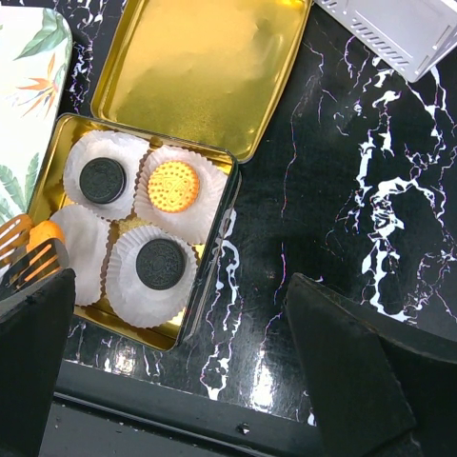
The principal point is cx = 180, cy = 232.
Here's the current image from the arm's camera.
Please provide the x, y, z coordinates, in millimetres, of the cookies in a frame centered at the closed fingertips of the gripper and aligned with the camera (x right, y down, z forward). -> [-74, -70, 209]
